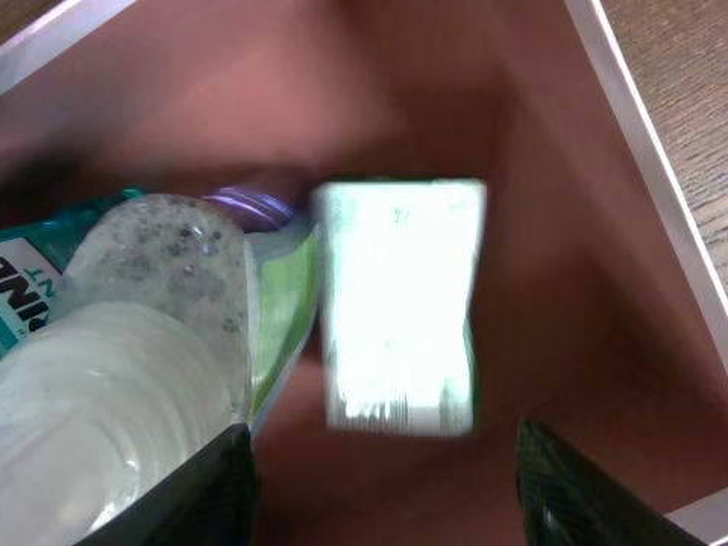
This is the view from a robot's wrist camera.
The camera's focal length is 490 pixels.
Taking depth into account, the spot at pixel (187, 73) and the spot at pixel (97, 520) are 15.7cm apart.
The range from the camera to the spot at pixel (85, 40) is 11.9cm.
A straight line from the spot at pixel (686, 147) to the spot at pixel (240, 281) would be 17.7cm long.
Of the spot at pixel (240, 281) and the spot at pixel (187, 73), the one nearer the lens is the spot at pixel (240, 281).
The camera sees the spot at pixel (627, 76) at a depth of 9.8cm.
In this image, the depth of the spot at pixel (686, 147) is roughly 18.4cm.
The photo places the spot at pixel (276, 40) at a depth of 18.7cm.
